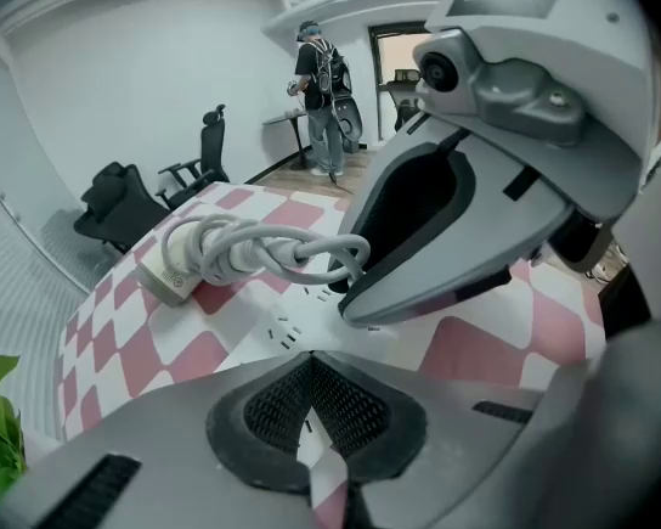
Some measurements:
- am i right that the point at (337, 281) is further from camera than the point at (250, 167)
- Nope.
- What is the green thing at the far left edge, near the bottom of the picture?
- It is a leafy green plant, only partly in view.
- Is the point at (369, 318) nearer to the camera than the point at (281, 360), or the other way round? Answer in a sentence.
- The closer one is the point at (281, 360).
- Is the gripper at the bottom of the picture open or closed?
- Slightly open, nearly closed
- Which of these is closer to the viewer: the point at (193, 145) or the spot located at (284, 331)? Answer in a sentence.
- I'd say the spot located at (284, 331).
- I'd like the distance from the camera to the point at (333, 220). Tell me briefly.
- 24.3 cm or so.
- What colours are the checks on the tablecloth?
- Pinkish red and white
